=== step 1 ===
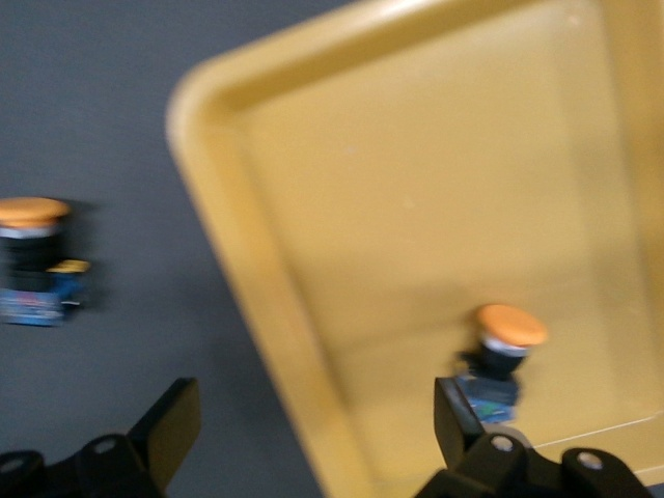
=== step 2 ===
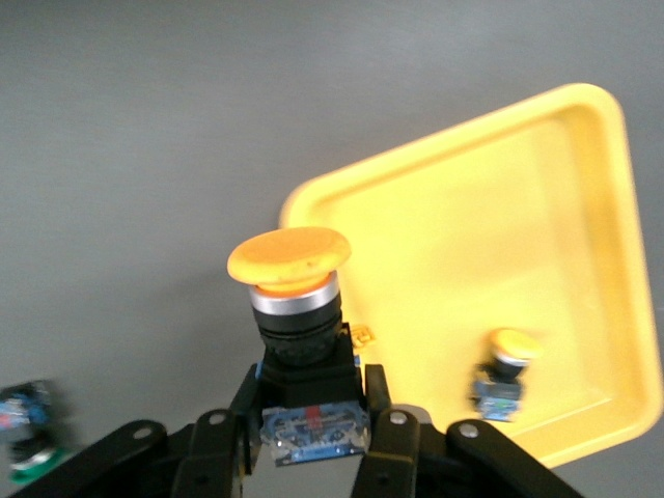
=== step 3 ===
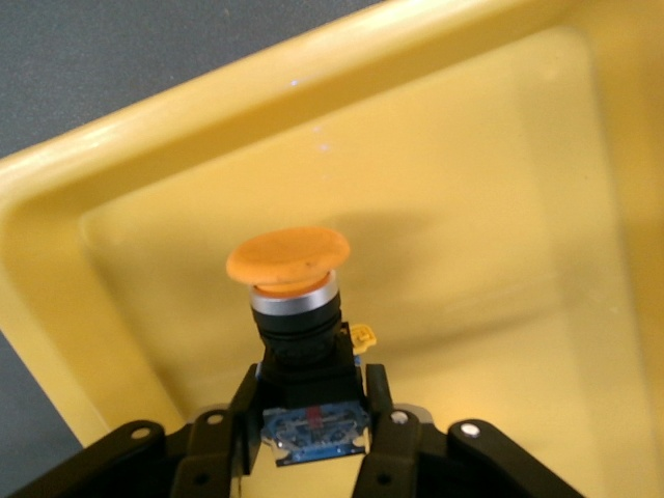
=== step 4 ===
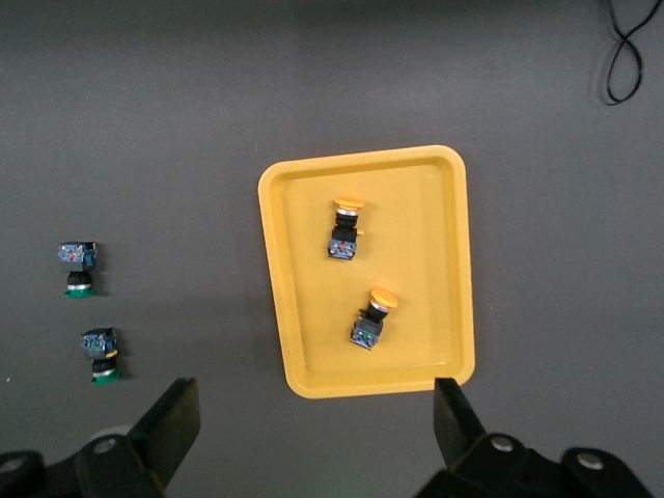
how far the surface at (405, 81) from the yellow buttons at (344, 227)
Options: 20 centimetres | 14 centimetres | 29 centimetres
20 centimetres

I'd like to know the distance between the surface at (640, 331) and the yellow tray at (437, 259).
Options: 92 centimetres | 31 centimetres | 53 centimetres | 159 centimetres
31 centimetres

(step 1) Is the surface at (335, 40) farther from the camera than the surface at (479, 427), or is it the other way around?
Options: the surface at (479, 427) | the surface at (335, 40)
the surface at (335, 40)

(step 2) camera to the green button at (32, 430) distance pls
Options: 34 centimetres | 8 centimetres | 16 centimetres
34 centimetres

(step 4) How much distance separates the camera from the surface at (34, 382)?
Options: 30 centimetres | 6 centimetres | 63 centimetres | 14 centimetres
63 centimetres

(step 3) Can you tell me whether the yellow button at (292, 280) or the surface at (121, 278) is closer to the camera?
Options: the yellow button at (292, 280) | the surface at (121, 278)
the yellow button at (292, 280)

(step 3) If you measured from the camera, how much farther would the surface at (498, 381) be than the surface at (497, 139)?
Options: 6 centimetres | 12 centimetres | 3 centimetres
3 centimetres

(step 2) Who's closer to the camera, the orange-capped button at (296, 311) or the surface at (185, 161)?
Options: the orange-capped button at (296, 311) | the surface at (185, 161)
the orange-capped button at (296, 311)

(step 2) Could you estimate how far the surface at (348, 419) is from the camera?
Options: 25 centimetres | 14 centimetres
14 centimetres

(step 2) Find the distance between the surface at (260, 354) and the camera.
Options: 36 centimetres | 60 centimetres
36 centimetres

